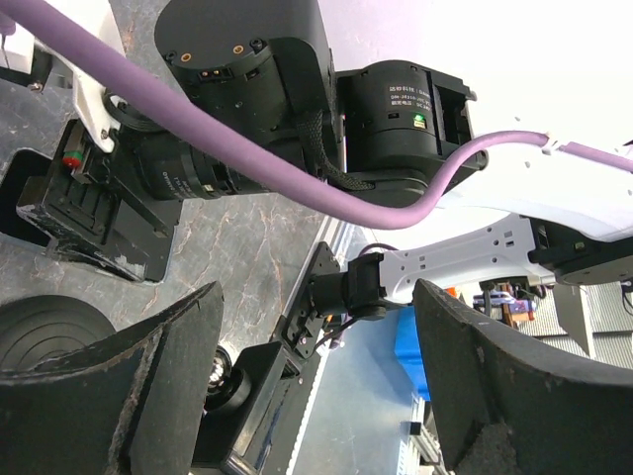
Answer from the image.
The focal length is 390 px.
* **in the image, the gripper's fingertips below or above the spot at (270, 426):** above
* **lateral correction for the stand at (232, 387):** left
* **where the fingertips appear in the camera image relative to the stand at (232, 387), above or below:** above
